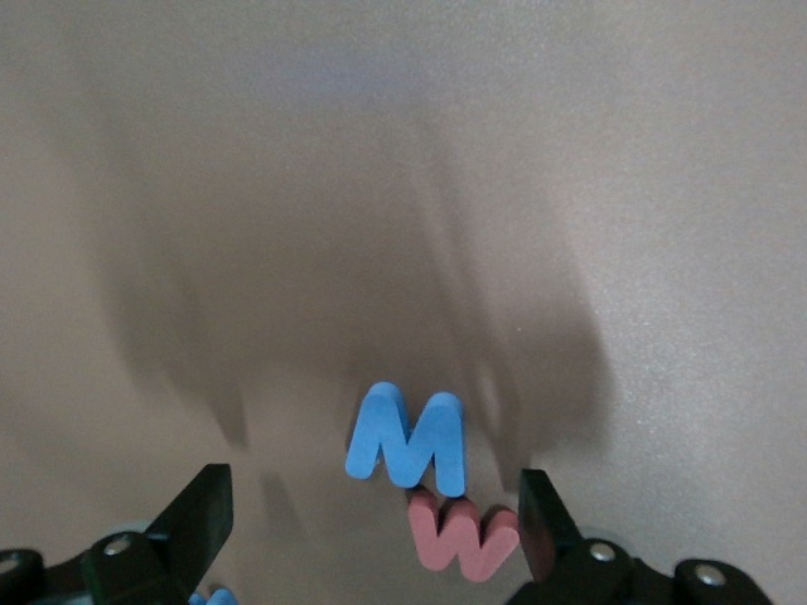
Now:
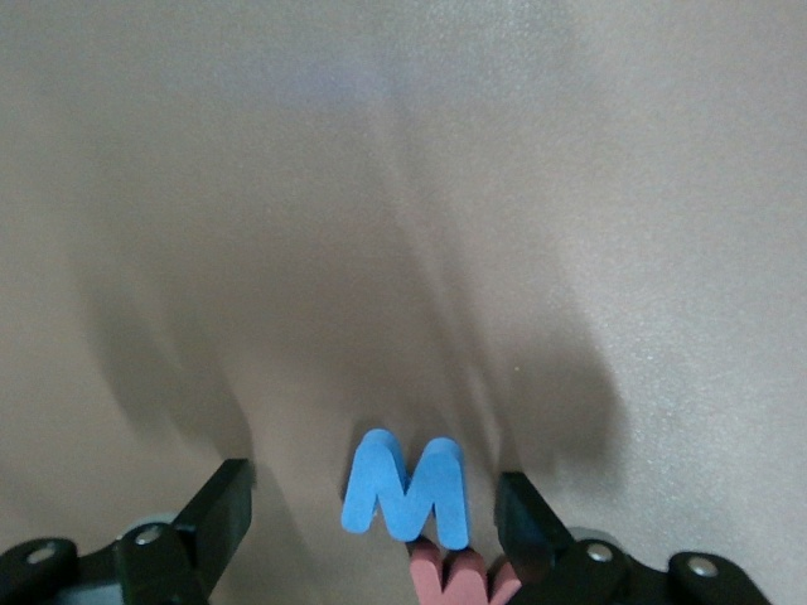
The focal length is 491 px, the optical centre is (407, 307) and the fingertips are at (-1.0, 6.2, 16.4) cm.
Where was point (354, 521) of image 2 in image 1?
[358, 467]
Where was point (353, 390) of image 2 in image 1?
[361, 346]
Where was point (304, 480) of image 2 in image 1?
[310, 430]
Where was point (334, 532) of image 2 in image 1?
[338, 478]
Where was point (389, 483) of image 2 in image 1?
[392, 433]
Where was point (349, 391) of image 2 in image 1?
[357, 347]
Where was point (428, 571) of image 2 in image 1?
[425, 516]
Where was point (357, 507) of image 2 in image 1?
[361, 454]
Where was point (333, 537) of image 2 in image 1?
[337, 483]
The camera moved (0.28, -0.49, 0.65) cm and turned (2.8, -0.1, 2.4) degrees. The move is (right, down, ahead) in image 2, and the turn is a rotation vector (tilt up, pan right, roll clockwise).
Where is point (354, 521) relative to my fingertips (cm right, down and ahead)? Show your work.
In image 1: (358, 467)
Lens distortion: small
Corrected for the turn = (358, 467) rotated by (-2.8, 0.1, -2.4) degrees = (365, 496)
Shift in y = 496 − 521 = -25 px
Pixels from centre = 496 − 307 = 189 px
Depth = (focal length × move down − pixels from centre × move ahead) / shift = (491 × (-0.49) − 189 × 0.65) / (-25) = (-240.59 − 122.85) / (-25) = -363.44 / (-25) = 14.5 cm
Right of the camera = (x − centre x) × depth / focal length = (354 − 407) × 14.5 / 491 = -1.6 cm
Down from the camera = (y − centre y) × depth / focal length = (521 − 307) × 14.5 / 491 = 6.3 cm
From the fingertips = (right, down, depth) − fingertips = (-1.6, 6.3, 14.5) − (-1.0, 6.2, 16.4) = (-0.6, 0.1, -1.9) cm
If I closed now, would that point be between the fingertips? yes
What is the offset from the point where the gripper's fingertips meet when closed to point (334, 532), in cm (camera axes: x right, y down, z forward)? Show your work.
In image 1: (338, 478)
Lens distortion: small
Corrected for the turn = (338, 478) rotated by (-2.8, 0.1, -2.4) degrees = (345, 508)
Shift in y = 508 − 532 = -24 px
Pixels from centre = 508 − 307 = 201 px
Depth = (focal length × move down − pixels from centre × move ahead) / shift = (491 × (-0.49) − 201 × 0.65) / (-24) = (-240.59 − 130.65) / (-24) = -371.24 / (-24) = 15.5 cm
Right of the camera = (x − centre x) × depth / focal length = (334 − 407) × 15.5 / 491 = -2.3 cm
Down from the camera = (y − centre y) × depth / focal length = (532 − 307) × 15.5 / 491 = 7.1 cm
From the fingertips = (right, down, depth) − fingertips = (-2.3, 7.1, 15.5) − (-1.0, 6.2, 16.4) = (-1.3, 0.9, -0.9) cm
If I closed now, would that point be between the fingertips? yes
